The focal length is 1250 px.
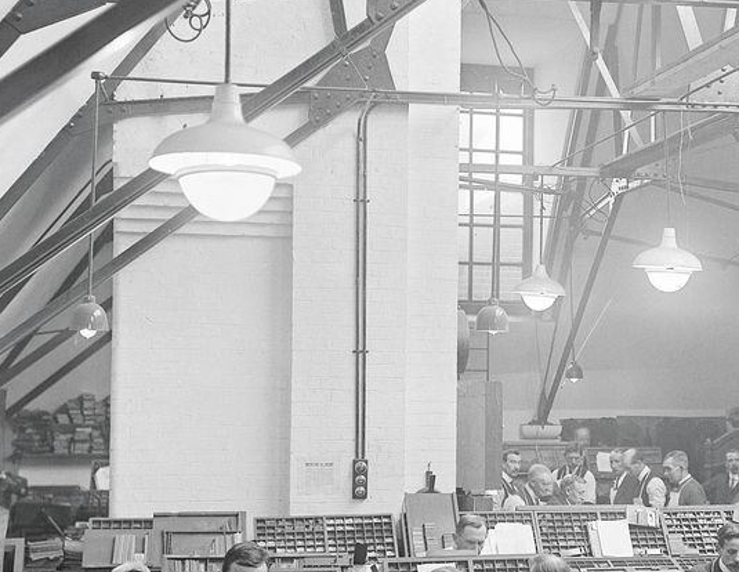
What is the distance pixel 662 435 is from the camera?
2010 cm

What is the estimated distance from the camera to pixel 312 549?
9.82 m

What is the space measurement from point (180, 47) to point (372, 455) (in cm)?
410

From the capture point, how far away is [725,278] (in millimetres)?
20499

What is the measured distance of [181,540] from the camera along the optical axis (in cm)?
959

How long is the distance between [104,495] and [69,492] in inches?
62.3

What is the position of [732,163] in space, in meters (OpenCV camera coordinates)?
(5.68, -1.93, 19.12)

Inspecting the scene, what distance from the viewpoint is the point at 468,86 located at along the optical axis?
66.1 feet

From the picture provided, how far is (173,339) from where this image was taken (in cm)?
1152

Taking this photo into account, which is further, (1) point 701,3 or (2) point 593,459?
(2) point 593,459

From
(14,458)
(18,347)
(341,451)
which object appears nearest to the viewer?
(341,451)

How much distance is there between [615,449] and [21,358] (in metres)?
8.56

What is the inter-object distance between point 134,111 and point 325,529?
4041 mm

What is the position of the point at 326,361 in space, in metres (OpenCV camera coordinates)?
(-0.36, 0.68, 11.27)

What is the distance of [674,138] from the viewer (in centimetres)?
1348

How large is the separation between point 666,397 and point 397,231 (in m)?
11.3

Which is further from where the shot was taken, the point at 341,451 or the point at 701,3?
the point at 341,451

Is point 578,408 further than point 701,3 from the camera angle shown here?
Yes

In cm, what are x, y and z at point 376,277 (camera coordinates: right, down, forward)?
(8, -8, 1141)

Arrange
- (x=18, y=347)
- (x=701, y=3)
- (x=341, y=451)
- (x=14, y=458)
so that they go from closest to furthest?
1. (x=701, y=3)
2. (x=341, y=451)
3. (x=18, y=347)
4. (x=14, y=458)

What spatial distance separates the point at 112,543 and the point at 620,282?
12.5m

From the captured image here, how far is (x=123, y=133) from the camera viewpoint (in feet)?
38.1

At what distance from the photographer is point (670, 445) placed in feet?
66.0
